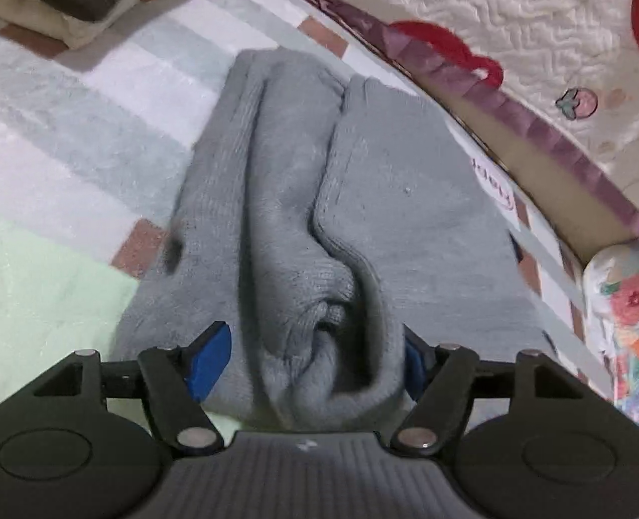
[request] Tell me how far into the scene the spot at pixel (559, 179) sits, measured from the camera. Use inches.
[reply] roughly 23.1 in
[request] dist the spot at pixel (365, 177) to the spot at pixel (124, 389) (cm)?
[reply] roughly 18.4 cm
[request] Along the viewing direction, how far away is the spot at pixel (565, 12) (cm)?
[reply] roughly 37.4 cm
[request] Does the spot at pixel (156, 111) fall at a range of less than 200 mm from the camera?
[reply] no
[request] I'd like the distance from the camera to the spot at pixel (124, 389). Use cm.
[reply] roughly 8.4 cm
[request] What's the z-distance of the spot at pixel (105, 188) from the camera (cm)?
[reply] roughly 19.4 cm
